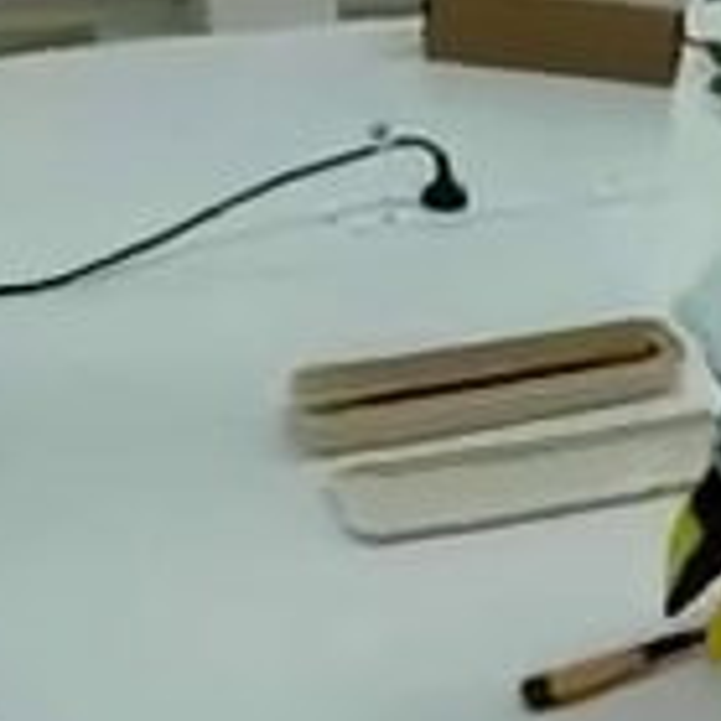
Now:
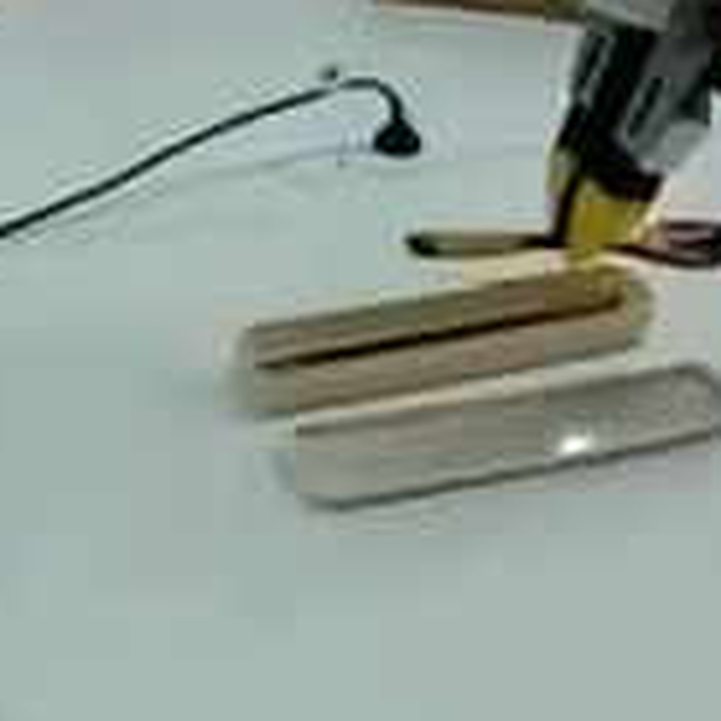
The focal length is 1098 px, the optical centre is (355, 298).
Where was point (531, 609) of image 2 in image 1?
[564, 637]
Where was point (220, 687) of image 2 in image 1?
[265, 705]
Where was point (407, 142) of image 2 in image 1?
[453, 198]
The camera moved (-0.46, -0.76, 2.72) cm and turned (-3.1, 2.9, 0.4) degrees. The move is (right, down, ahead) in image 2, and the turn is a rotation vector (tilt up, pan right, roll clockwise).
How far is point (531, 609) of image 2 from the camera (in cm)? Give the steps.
In image 1: (564, 637)
Lens distortion: too large to triangulate
Depth by eye ≈ 44.7 cm
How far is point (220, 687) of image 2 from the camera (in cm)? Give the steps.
In image 1: (265, 705)
Lens distortion: too large to triangulate
Depth by eye ≈ 40.7 cm
